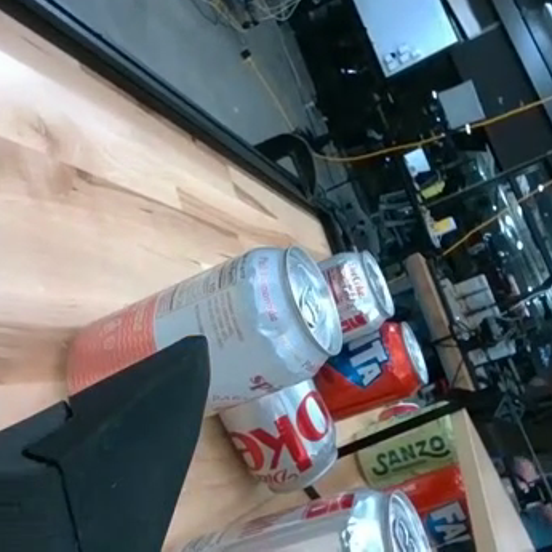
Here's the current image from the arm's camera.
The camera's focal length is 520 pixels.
Picture-wise, does getting the silver-topped can at (280, 426) to the silver can at (354, 277) require moving it down or up?
Up.
For the gripper to distance itself from the silver-topped can at (280, 426), does it need to move left or right?
Right.
fingertips past the silver can at (354, 277) after moving the gripper 20 cm forward?
No.
